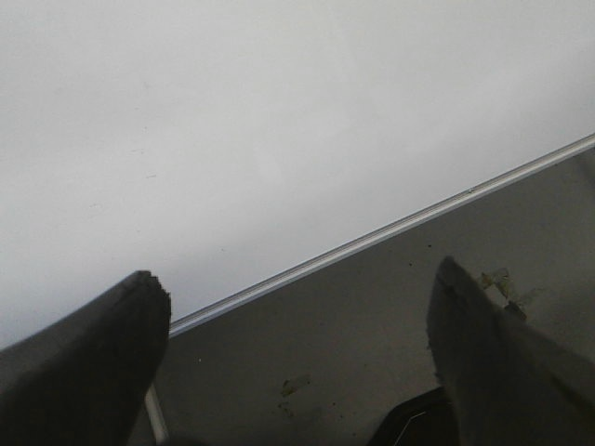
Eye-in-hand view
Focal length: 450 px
**Question:** For this image, determine the depth of pixel column 140, row 98.
**Answer:** Around 30.8cm.

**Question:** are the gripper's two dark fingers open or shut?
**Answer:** open

**Question:** Which is closest to the camera between the spot located at column 155, row 419 and the spot located at column 232, row 122?
**Answer:** The spot located at column 232, row 122.

**Question:** Relative to the camera, is pixel column 312, row 398 farther off than pixel column 6, row 135? (Y/N)
**Answer:** Y.

**Question:** Which is closer to the camera if you compare pixel column 262, row 79 and pixel column 452, row 354?
**Answer:** Pixel column 452, row 354.

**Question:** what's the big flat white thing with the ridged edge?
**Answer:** a white tabletop

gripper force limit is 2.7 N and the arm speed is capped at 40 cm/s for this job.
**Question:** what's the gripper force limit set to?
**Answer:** the gripper force limit is 2.7 N.

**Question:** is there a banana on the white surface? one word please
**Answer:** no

